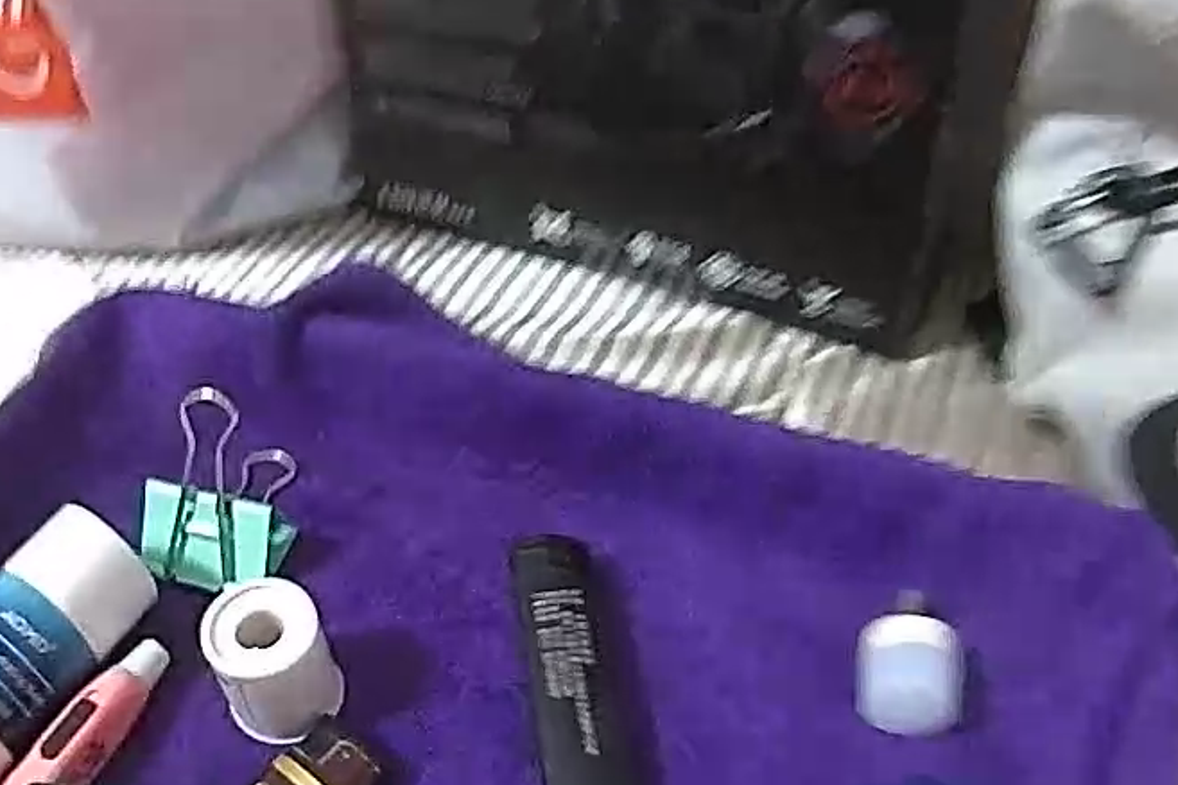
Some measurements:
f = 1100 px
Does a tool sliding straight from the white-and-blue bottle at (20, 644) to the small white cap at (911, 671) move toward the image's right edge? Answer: yes
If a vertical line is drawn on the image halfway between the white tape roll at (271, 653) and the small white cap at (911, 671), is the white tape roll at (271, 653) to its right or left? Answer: left
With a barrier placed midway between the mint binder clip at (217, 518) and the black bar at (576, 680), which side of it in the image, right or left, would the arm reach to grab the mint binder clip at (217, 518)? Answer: left
